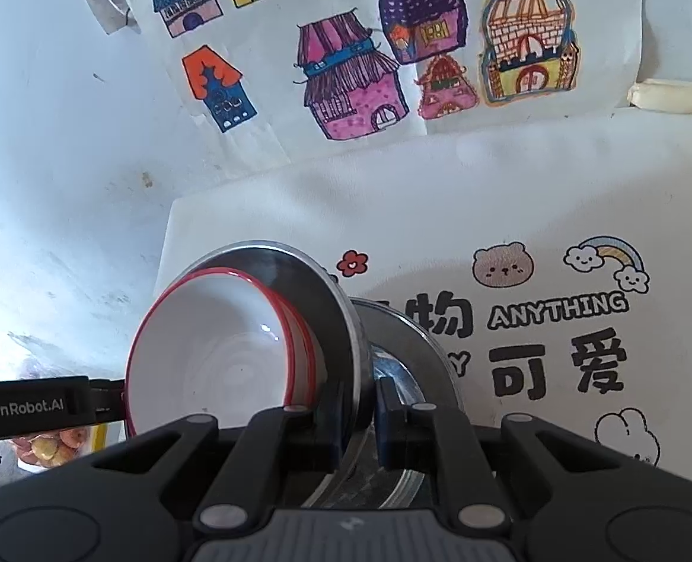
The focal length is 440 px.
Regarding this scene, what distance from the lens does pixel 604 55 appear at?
27.1cm

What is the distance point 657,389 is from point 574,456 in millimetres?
179

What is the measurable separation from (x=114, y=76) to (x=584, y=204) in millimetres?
372

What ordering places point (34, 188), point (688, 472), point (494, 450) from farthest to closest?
point (34, 188)
point (688, 472)
point (494, 450)

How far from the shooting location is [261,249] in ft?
0.54

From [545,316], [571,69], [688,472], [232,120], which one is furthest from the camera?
[232,120]

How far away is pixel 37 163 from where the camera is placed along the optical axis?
36.3 centimetres

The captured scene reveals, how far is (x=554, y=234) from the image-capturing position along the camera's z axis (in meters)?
0.27

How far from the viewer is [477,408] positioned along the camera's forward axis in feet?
0.73

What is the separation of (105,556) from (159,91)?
35.2cm

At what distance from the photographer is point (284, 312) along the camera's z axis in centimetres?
13.8

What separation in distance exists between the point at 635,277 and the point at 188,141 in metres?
0.36

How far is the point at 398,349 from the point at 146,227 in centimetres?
35.4

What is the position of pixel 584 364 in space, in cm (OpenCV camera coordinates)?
(13.3, 4.7, 21.6)

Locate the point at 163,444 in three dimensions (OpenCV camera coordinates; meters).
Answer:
(-0.036, 0.033, 0.078)

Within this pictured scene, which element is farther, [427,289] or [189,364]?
[427,289]

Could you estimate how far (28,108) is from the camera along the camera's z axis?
306 mm

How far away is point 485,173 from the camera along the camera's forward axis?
30.8cm

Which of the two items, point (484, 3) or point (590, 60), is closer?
point (484, 3)

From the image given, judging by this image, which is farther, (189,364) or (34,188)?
(34,188)

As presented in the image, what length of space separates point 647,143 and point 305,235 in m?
0.28

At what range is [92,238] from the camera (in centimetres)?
46.4

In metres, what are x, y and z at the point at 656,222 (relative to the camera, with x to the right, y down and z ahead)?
(0.210, -0.040, 0.243)
